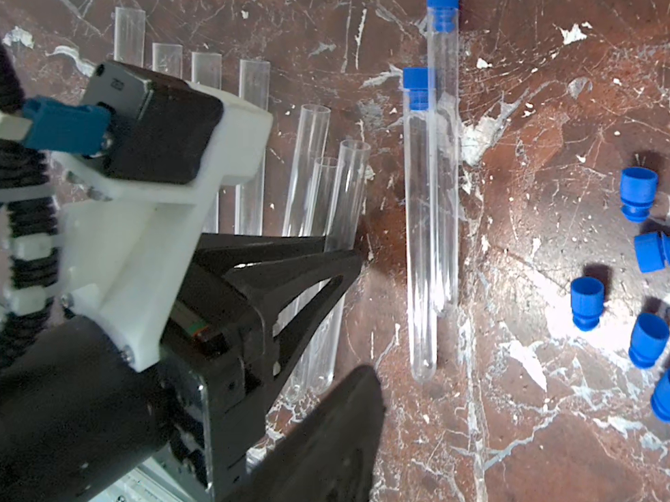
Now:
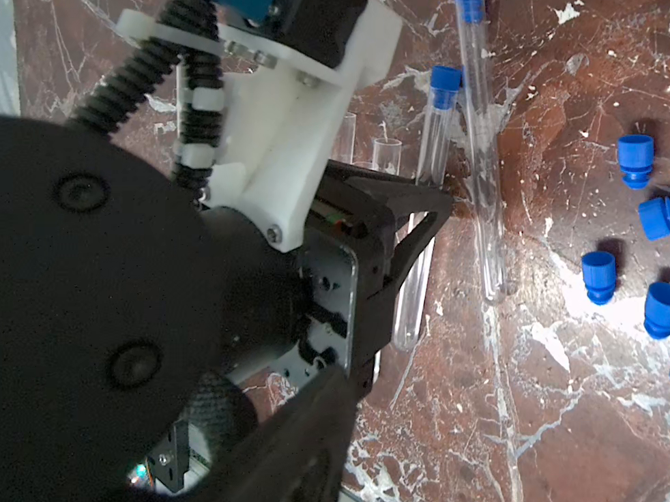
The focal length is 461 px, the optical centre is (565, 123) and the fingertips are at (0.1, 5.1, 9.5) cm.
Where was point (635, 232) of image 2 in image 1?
[626, 262]
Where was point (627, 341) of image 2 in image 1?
[608, 365]
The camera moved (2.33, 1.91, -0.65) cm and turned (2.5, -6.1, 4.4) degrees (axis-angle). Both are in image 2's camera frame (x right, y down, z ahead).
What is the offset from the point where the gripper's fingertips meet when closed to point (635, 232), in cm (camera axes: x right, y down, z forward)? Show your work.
In image 1: (626, 262)
Lens distortion: small
Without the rotation = (626, 262) rotated by (-2.5, 6.1, -4.4) degrees = (690, 280)
Parallax in x = 690 - 635 = 55 px
Pixels from centre = 690 - 565 = 125 px
Depth = (focal length × move right - pixels from centre × move ahead) / parallax = (461 × 2.33 - 125 × (-0.65)) / 55 = (1074.13 - (-81.25)) / 55 = 1155.38 / 55 = 21.0 cm
Right of the camera ≈ 3.2 cm
Down from the camera ≈ 4.6 cm
From the fingertips = (right, down, depth) - fingertips = (3.2, 4.6, 21.0) - (0.1, 5.1, 9.5) = (3.1, -0.5, 11.5) cm
If I closed now, would that point be between the fingertips? no
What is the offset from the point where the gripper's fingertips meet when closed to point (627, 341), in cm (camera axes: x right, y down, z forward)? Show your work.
In image 1: (608, 365)
Lens distortion: small
Without the rotation = (608, 365) rotated by (-2.5, 6.1, -4.4) degrees = (680, 390)
Parallax in x = 680 - 627 = 53 px
Pixels from centre = 680 - 565 = 115 px
Depth = (focal length × move right - pixels from centre × move ahead) / parallax = (461 × 2.33 - 115 × (-0.65)) / 53 = (1074.13 - (-74.75)) / 53 = 1148.88 / 53 = 21.7 cm
Right of the camera ≈ 2.9 cm
Down from the camera ≈ 9.6 cm
From the fingertips = (right, down, depth) - fingertips = (2.9, 9.6, 21.7) - (0.1, 5.1, 9.5) = (2.8, 4.5, 12.2) cm
If I closed now, would that point be between the fingertips? no
